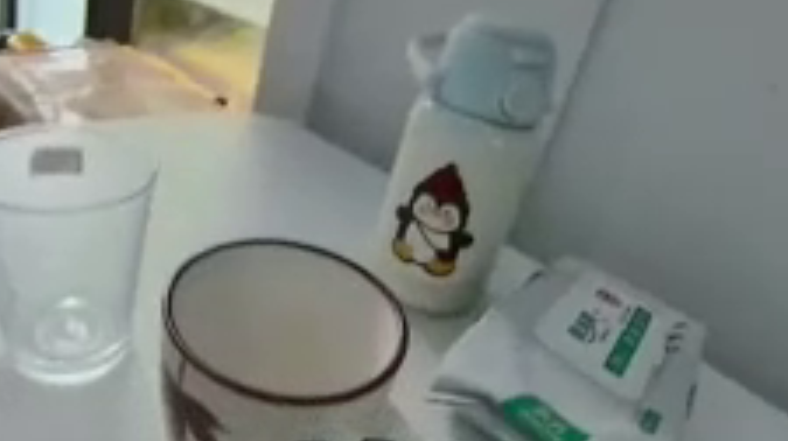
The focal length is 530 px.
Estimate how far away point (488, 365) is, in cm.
23.5
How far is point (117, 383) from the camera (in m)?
0.237
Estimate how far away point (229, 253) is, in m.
0.174
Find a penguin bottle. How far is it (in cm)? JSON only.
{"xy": [464, 176], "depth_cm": 29.0}
